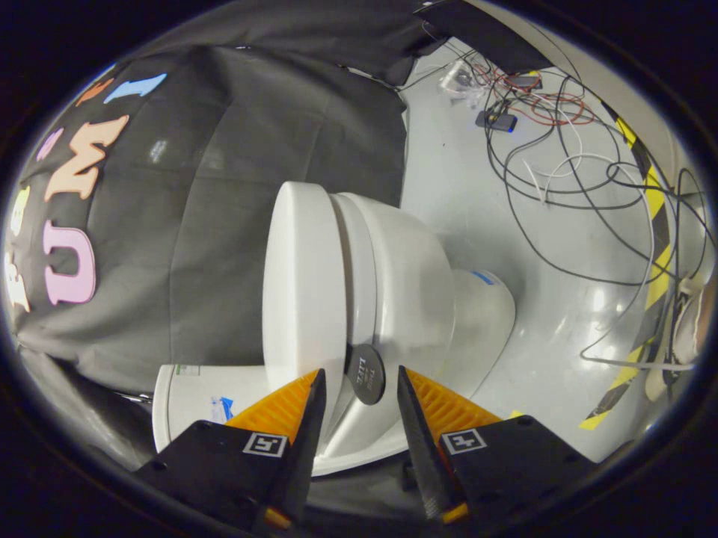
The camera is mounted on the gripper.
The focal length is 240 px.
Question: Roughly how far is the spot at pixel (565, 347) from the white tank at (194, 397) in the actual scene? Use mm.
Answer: I get 695 mm.

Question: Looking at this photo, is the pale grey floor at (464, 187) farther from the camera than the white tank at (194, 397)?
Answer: Yes

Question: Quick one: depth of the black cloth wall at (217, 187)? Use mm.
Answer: Around 579 mm.

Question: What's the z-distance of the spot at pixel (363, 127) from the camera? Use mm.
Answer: Roughly 788 mm.

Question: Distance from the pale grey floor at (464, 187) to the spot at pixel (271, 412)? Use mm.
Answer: It comes to 638 mm.

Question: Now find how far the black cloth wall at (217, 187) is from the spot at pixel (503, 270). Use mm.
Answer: Looks like 761 mm.

